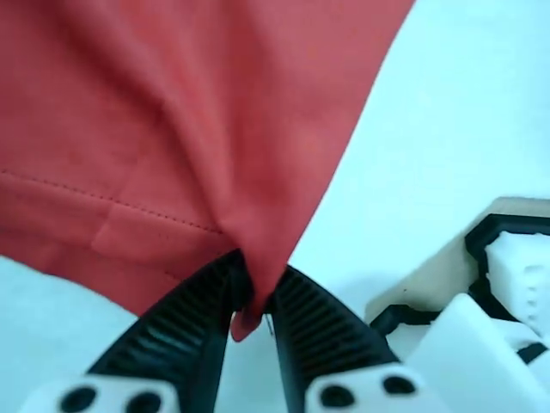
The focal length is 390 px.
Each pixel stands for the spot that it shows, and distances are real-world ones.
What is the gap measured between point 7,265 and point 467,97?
0.16 metres

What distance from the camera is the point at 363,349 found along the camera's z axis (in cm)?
8.7

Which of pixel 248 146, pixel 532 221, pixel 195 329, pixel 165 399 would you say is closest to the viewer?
pixel 165 399

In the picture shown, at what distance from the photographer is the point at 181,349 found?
0.285ft

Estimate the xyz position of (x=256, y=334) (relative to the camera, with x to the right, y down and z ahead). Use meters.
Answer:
(-0.008, 0.052, 0.160)

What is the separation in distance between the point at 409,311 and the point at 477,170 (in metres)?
0.07

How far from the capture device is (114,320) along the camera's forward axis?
14.7cm

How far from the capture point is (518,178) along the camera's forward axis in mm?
142

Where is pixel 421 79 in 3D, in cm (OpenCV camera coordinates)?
(4.5, -3.9, 12.1)

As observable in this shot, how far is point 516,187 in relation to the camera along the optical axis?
0.14 m

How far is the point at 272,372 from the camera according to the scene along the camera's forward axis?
171 mm

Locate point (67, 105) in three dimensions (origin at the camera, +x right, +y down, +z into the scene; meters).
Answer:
(-0.057, -0.028, 0.106)

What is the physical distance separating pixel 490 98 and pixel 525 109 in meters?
0.01

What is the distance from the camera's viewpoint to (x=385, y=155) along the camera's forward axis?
0.428 feet

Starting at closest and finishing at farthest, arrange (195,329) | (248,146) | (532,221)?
(195,329) < (248,146) < (532,221)

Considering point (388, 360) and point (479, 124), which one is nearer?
point (388, 360)

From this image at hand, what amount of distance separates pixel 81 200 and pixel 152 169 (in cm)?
2.2

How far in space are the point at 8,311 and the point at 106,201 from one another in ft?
0.21

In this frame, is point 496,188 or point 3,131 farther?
point 496,188

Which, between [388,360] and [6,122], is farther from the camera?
[6,122]

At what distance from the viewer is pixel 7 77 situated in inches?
3.99

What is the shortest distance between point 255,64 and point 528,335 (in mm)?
137

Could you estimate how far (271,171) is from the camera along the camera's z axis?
120 millimetres
